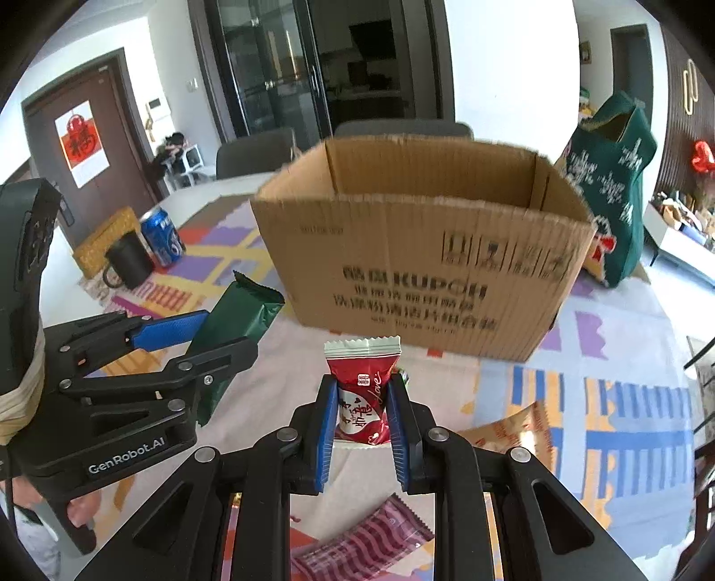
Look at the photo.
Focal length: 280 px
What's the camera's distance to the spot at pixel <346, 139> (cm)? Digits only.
25.3

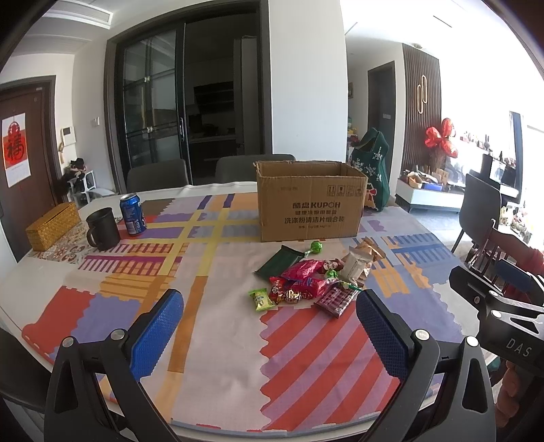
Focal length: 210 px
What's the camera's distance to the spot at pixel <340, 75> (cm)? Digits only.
121.5

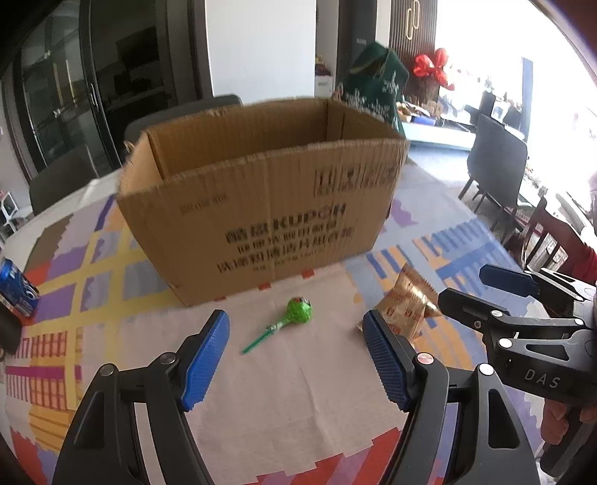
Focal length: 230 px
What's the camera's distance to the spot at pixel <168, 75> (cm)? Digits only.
94.6

